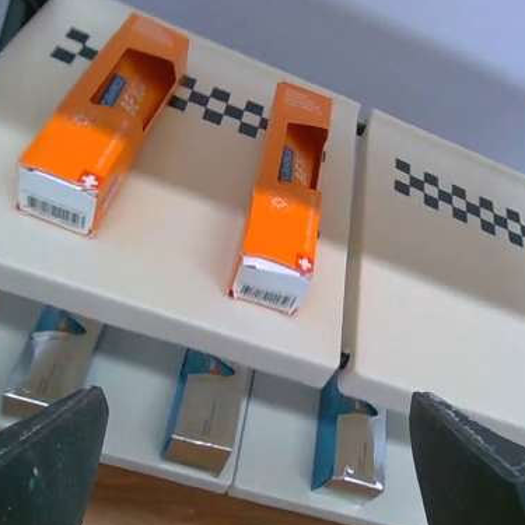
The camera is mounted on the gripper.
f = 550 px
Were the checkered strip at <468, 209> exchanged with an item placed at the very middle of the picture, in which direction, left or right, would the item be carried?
Right.
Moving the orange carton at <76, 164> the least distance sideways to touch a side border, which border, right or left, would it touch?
Left.
